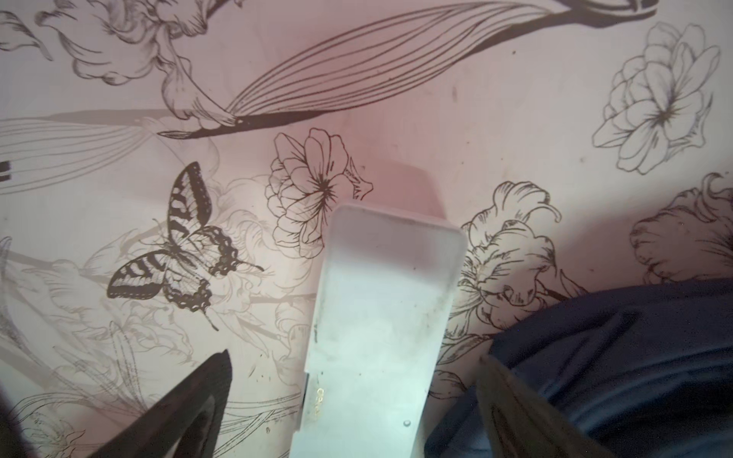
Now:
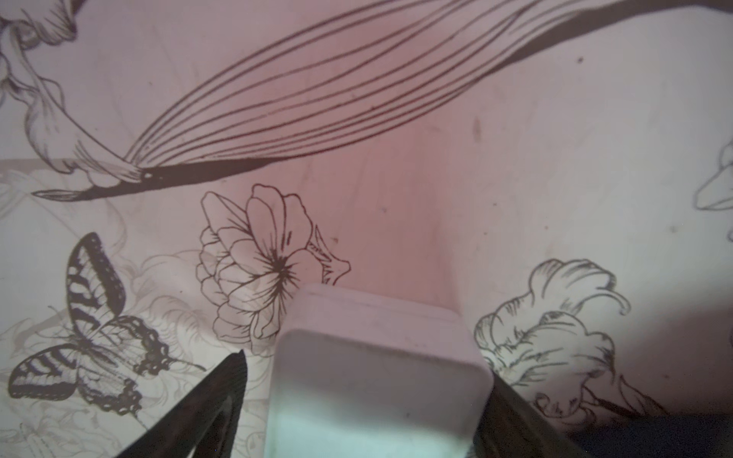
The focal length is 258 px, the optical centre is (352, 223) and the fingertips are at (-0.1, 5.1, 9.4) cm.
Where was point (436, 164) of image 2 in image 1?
[430, 116]
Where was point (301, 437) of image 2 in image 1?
[342, 286]
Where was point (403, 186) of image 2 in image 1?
[408, 130]
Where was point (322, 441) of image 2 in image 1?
[357, 286]
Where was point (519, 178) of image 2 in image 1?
[482, 125]
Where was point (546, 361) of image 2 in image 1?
[508, 259]
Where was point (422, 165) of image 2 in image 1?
[420, 116]
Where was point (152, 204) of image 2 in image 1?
[240, 141]
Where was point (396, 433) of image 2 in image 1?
[407, 281]
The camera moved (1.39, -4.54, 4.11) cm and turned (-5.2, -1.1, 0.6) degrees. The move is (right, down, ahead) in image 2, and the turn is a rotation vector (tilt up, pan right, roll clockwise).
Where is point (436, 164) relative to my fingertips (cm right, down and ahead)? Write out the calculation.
Match in image 1: (430, 116)
Lens distortion: small
With the camera's turn undone = (430, 116) rotated by (5.2, 1.1, -0.6) degrees = (438, 86)
Disparity in y = 86 - 164 = -78 px
Pixels from centre = 86 - 223 = -137 px
Depth = (focal length * move down - pixels from centre * move ahead) / disparity = (258 * (-4.54) - (-137) * 4.11) / (-78) = (-1171.32 - (-563.07)) / (-78) = -608.25 / (-78) = 7.8 cm
Right of the camera = (x - centre x) * depth / focal length = (436 - 352) * 7.8 / 258 = 2.5 cm
Down from the camera = (y - centre y) * depth / focal length = (164 - 223) * 7.8 / 258 = -1.8 cm
From the fingertips = (right, down, depth) - fingertips = (2.5, -1.8, 7.8) - (-0.1, 5.1, 9.4) = (2.6, -6.9, -1.6) cm
Would the fingertips close on that exact spot? no
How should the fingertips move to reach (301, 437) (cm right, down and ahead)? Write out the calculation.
Match in image 1: (342, 286)
Lens distortion: small
With the camera's turn undone = (342, 286) rotated by (5.2, 1.1, -0.6) degrees = (348, 262)
Disparity in y = 262 - 437 = -175 px
Pixels from centre = 262 - 223 = 39 px
Depth = (focal length * move down - pixels from centre * move ahead) / disparity = (258 * (-4.54) - 39 * 4.11) / (-175) = (-1171.32 - 160.29) / (-175) = -1331.61 / (-175) = 7.6 cm
Right of the camera ~ -1.5 cm
Down from the camera ~ 5.9 cm
From the fingertips = (right, down, depth) - fingertips = (-1.5, 5.9, 7.6) - (-0.1, 5.1, 9.4) = (-1.4, 0.8, -1.8) cm
Would the fingertips close on that exact spot? yes
